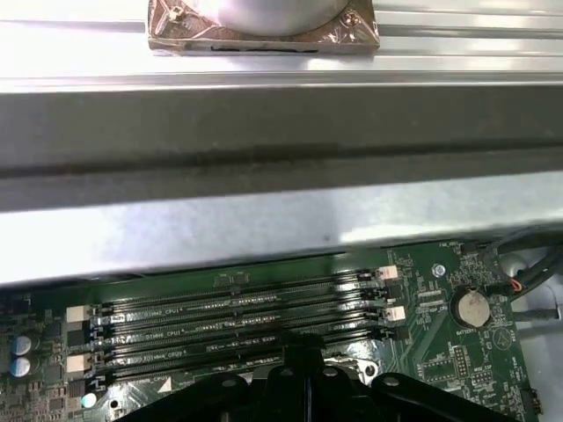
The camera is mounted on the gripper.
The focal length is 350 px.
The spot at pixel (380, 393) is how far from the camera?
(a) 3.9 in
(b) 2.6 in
(a)
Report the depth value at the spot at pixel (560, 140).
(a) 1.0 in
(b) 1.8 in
(b)
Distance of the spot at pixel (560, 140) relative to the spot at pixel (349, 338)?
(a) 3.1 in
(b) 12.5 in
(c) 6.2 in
(c)
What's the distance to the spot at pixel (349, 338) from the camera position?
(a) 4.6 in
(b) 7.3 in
(b)
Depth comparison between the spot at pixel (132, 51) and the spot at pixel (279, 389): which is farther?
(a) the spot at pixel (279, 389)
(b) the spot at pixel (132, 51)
(b)
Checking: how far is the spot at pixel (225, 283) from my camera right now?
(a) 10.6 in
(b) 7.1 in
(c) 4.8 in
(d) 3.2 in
(b)
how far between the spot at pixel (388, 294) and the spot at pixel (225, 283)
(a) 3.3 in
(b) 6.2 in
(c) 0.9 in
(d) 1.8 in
(a)
